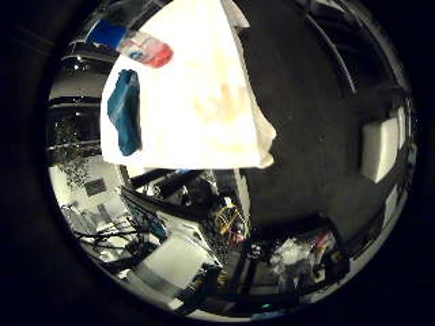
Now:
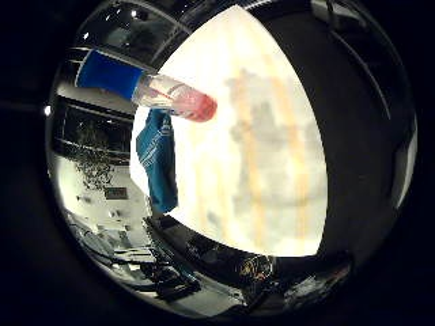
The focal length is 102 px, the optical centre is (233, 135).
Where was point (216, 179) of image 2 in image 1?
[169, 103]
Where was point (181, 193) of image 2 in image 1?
[144, 135]
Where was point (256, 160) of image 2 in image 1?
[194, 80]
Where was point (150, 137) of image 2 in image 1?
[119, 94]
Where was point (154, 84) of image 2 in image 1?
[134, 38]
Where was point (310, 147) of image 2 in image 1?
[229, 64]
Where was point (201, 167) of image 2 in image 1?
[159, 100]
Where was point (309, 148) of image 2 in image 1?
[228, 65]
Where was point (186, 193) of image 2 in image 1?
[147, 129]
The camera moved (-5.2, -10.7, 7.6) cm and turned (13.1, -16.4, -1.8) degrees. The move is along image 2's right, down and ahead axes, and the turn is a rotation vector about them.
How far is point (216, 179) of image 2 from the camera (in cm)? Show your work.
Same point in image 1: (169, 103)
Lens distortion: too large to triangulate
Depth ≈ 18.0 cm
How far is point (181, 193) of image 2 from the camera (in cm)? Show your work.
Same point in image 1: (144, 135)
Lens distortion: too large to triangulate
Depth ≈ 23.2 cm
